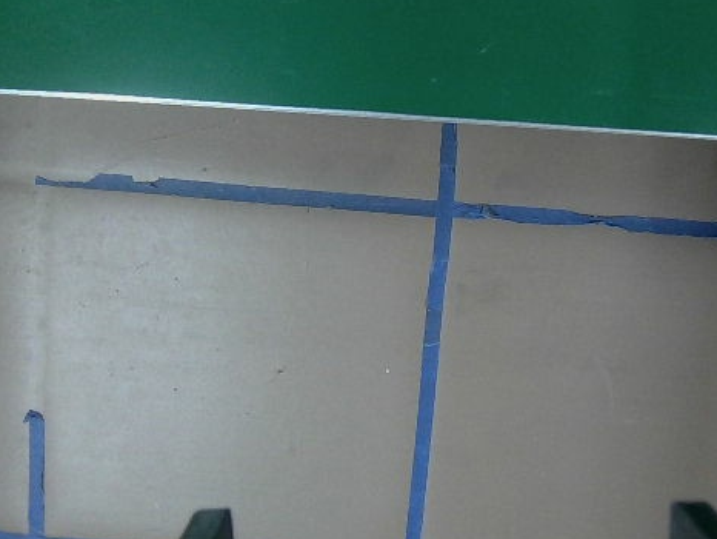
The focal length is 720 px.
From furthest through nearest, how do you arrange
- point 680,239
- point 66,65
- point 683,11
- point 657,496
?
1. point 657,496
2. point 680,239
3. point 66,65
4. point 683,11

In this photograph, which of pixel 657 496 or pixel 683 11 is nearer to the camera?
pixel 683 11

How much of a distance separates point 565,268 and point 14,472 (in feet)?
1.260

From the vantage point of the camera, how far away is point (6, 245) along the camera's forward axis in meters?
0.461

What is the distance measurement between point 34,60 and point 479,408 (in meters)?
0.322

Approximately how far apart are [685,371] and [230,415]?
29.3 cm

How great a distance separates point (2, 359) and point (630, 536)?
425mm

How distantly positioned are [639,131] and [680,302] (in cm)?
14.1

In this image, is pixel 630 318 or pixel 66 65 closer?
pixel 66 65

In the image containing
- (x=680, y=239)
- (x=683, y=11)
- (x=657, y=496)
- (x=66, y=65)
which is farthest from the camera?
(x=657, y=496)

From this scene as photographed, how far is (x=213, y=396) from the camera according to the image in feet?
1.538

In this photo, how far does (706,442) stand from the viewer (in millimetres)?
451

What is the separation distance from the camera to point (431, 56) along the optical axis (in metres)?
0.352

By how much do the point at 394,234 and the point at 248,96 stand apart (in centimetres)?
13.1

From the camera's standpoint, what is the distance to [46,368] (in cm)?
47.3

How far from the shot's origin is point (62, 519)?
0.491 meters

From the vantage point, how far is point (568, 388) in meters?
0.452

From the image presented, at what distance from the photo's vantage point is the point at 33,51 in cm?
36.5

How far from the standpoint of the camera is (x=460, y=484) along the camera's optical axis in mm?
467

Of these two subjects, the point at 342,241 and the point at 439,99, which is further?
the point at 342,241

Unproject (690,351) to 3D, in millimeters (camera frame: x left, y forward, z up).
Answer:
(-209, 442, -52)

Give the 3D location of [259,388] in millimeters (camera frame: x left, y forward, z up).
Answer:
(64, 466, -77)

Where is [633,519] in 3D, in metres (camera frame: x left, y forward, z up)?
(-0.180, 0.463, -0.164)
